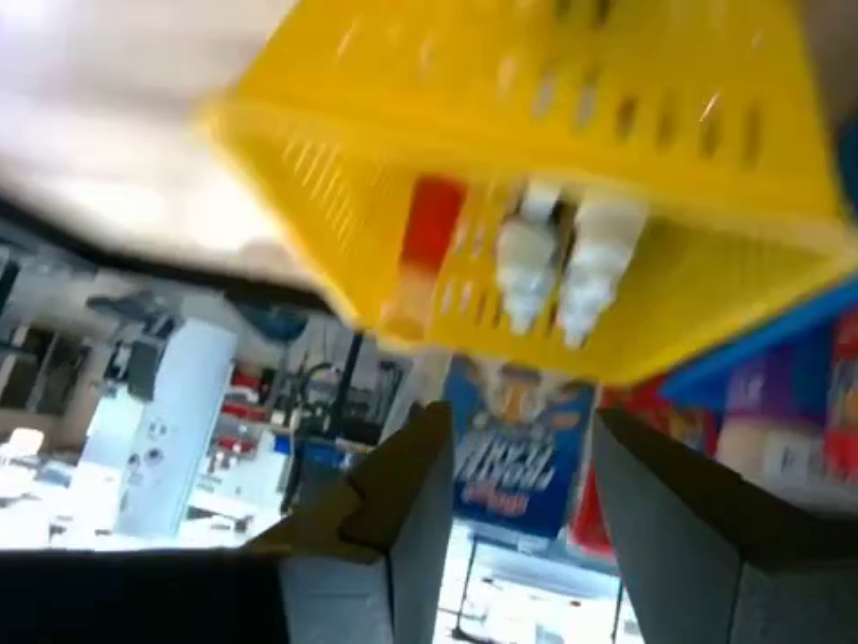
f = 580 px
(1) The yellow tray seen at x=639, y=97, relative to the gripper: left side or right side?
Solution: right
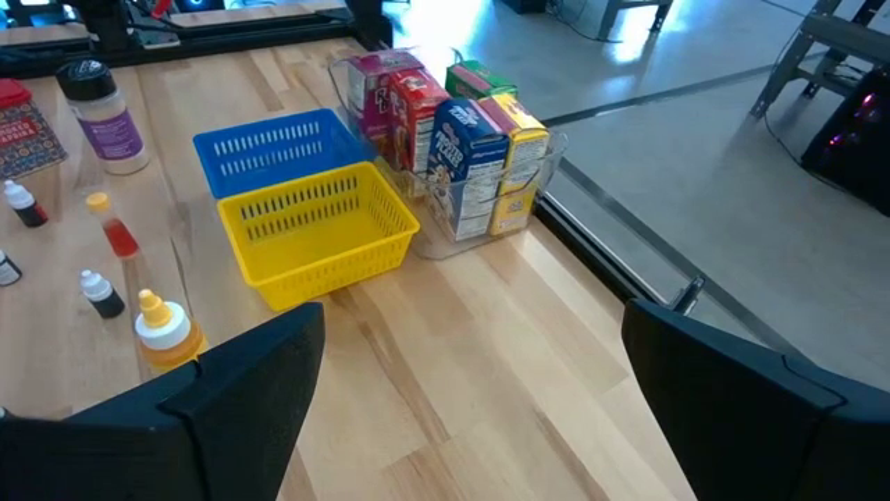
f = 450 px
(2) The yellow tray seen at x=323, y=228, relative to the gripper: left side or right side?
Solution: left
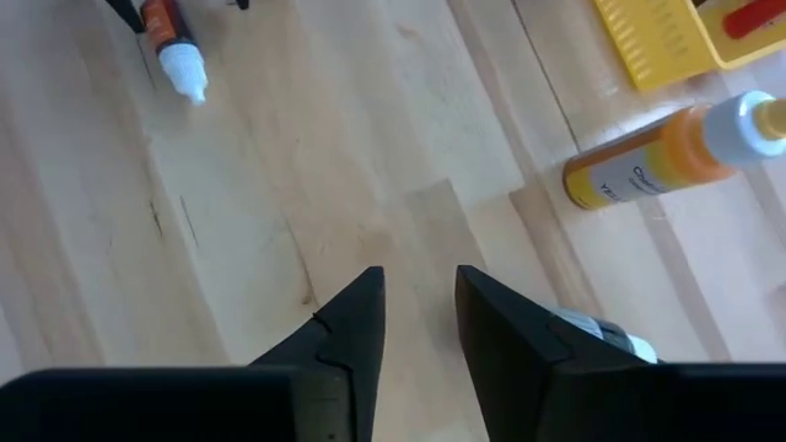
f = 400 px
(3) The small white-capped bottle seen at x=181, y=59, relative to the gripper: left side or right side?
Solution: left
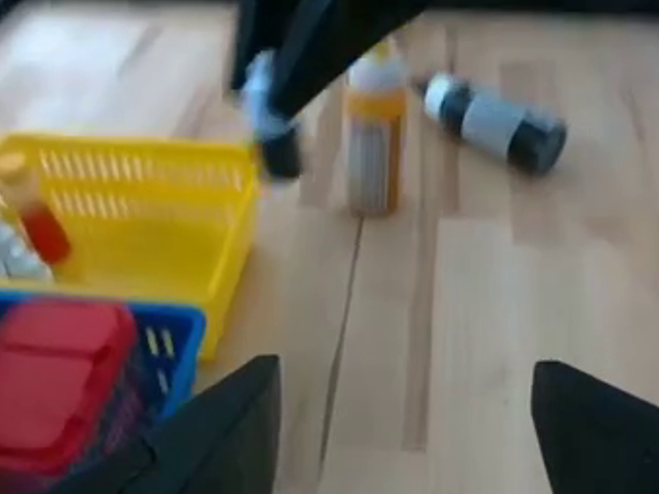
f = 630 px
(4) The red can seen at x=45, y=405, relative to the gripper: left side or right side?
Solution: left
